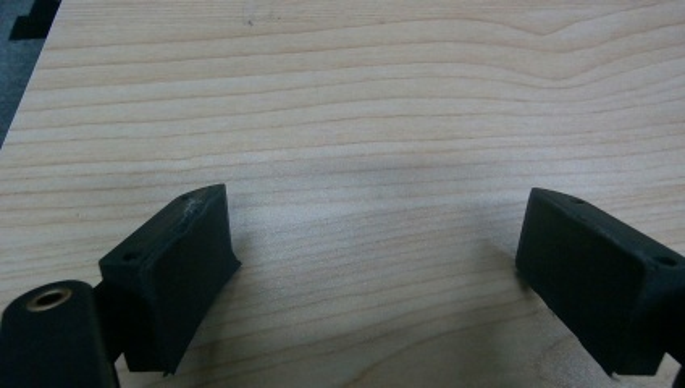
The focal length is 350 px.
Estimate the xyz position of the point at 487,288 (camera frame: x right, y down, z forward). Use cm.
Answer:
(4.0, 2.6, 9.7)

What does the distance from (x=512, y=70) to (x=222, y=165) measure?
0.371 ft

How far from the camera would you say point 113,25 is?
144mm

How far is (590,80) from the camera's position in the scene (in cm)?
13.2

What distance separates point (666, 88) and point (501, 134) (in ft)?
0.23

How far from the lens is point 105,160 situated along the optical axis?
11.5cm

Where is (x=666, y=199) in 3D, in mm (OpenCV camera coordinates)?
(102, 2, 110)

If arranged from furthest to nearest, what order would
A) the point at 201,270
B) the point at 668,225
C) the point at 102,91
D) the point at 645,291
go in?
the point at 102,91, the point at 668,225, the point at 201,270, the point at 645,291

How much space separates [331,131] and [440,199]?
0.04m

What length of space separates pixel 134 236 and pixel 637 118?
0.16 m

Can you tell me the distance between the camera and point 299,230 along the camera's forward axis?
0.10 m

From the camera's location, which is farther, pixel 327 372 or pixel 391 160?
pixel 391 160

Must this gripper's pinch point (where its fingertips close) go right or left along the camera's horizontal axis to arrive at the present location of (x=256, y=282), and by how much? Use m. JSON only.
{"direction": "left", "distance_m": 0.034}

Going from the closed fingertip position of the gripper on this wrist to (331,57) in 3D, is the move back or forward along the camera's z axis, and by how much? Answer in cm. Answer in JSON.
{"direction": "forward", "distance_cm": 2.2}

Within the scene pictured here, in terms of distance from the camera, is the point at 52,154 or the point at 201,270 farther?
the point at 52,154

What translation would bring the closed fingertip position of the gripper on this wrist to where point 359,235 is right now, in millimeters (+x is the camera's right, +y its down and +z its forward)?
(-5, 5, -10)

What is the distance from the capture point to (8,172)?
4.44 inches

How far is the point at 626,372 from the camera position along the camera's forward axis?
6.0cm

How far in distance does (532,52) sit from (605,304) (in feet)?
0.36

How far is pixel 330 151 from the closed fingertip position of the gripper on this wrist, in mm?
26

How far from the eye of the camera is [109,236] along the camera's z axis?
0.10m

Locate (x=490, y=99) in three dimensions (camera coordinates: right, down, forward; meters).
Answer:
(0.054, -0.035, 0.127)

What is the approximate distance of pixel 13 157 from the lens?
0.12 meters

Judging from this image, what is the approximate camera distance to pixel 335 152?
0.12 meters

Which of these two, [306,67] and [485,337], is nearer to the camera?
[485,337]

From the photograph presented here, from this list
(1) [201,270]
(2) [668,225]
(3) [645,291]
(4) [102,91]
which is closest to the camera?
(3) [645,291]

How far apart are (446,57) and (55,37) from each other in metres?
0.16
